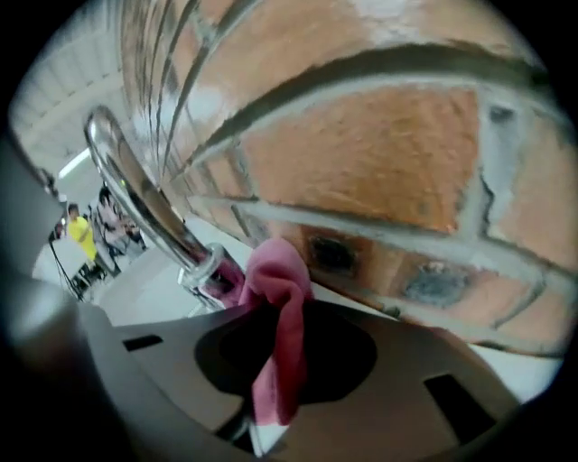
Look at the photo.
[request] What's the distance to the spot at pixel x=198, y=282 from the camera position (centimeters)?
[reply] The spot at pixel x=198, y=282 sits about 7.8cm away.
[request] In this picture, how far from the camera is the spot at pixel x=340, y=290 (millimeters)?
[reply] Roughly 107mm.
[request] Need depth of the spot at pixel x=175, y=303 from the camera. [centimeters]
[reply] The depth is 20.9cm.
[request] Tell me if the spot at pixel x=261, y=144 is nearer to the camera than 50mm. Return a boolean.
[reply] False
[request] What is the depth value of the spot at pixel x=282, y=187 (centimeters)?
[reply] Maybe 7.7cm.
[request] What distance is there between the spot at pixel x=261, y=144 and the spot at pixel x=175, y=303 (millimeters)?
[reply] My estimate is 327mm.
